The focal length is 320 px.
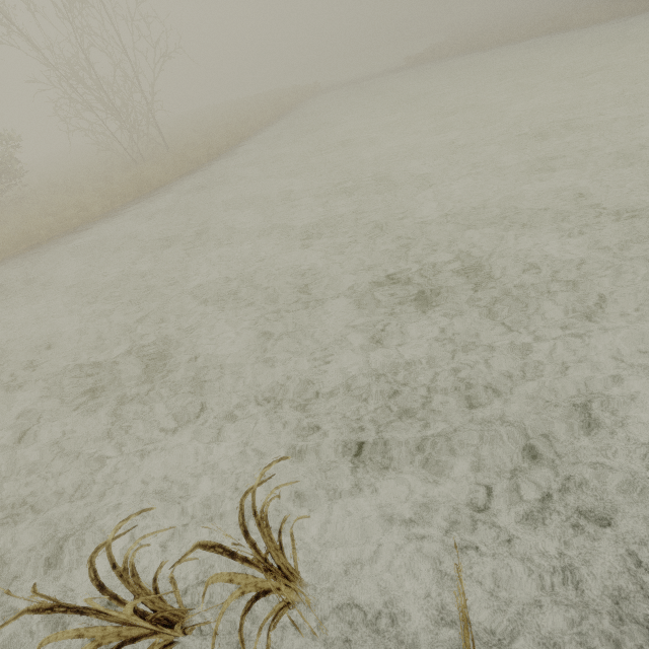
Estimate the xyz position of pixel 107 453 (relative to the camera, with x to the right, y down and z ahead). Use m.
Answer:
(-2.73, 1.63, 4.10)

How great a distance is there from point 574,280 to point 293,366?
13.4 feet

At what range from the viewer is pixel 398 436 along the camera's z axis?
341 cm

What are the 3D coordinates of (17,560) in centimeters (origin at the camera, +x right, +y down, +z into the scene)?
(-315, 242, 334)

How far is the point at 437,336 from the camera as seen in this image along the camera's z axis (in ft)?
14.2

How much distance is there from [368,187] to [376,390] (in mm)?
6953

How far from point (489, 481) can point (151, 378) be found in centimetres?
467

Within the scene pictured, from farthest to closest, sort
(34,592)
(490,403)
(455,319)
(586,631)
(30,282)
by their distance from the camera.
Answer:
(30,282) → (455,319) → (490,403) → (586,631) → (34,592)

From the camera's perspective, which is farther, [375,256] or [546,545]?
[375,256]

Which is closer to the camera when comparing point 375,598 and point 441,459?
point 375,598

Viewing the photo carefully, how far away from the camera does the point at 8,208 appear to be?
52.1ft

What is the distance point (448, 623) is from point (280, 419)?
92.5 inches

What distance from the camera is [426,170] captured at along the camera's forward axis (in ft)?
29.6

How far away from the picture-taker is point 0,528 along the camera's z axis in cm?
365

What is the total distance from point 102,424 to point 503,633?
4914 millimetres

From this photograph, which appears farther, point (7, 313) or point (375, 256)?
point (7, 313)

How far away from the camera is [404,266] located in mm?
5742

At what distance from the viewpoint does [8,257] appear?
11.4 metres

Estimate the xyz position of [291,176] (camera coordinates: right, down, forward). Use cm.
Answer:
(-116, -518, 1139)

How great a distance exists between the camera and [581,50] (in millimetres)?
16516

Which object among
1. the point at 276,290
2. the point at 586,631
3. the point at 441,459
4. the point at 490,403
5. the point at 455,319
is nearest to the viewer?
the point at 586,631

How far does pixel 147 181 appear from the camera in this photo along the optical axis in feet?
47.8
